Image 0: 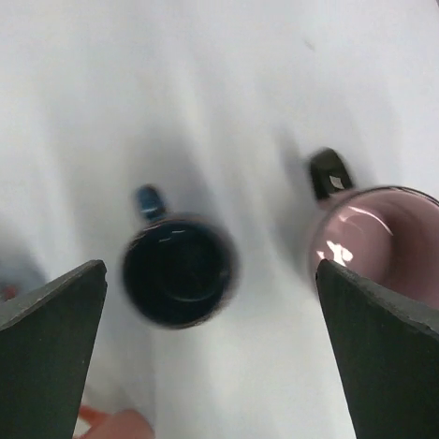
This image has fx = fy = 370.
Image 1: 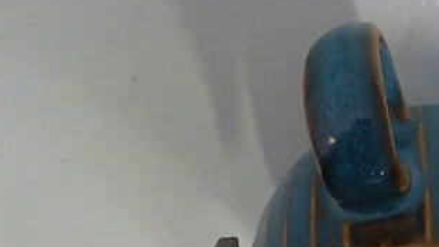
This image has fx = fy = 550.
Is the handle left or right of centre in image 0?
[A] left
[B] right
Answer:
A
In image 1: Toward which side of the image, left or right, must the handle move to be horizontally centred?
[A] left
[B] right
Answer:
A
